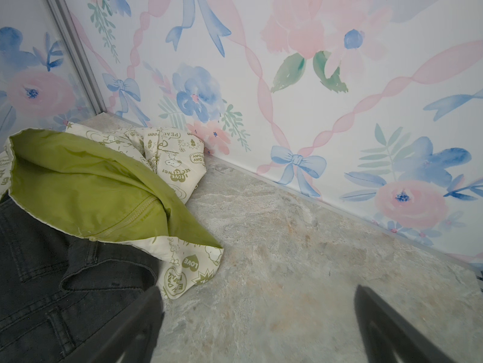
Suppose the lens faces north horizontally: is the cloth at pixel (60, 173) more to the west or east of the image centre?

west

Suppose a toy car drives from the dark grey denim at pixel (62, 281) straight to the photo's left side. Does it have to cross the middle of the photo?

no

